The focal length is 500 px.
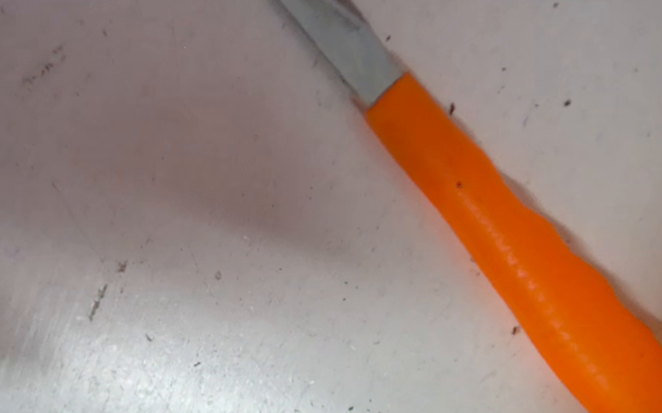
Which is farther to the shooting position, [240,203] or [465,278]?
[465,278]

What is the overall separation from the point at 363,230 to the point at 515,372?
7.6 centimetres

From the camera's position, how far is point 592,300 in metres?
0.162

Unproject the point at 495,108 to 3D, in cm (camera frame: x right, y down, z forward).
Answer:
(4.3, -2.4, 15.4)

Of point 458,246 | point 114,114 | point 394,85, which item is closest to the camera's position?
point 114,114

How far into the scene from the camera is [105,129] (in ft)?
0.373

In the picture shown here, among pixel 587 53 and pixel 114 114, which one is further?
pixel 587 53

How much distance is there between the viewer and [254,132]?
5.04 inches

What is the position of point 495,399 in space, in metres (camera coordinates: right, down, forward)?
(0.054, 0.062, 0.176)

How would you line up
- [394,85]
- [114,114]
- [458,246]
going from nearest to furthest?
[114,114] < [394,85] < [458,246]

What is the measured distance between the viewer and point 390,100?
0.134 metres

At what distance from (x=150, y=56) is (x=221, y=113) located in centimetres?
2.1

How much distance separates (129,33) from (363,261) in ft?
0.274

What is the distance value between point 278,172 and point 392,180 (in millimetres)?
33

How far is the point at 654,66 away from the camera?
17.2 cm

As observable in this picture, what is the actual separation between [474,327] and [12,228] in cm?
13.8

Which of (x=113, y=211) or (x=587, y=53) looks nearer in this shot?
(x=113, y=211)

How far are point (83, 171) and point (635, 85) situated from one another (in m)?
0.158

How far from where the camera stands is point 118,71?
11.3 centimetres

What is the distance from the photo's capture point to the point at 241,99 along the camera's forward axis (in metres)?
0.125

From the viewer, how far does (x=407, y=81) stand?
136 millimetres

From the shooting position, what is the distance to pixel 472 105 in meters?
0.151

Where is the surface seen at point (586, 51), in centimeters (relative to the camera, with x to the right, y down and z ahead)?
(6.8, -3.9, 16.2)
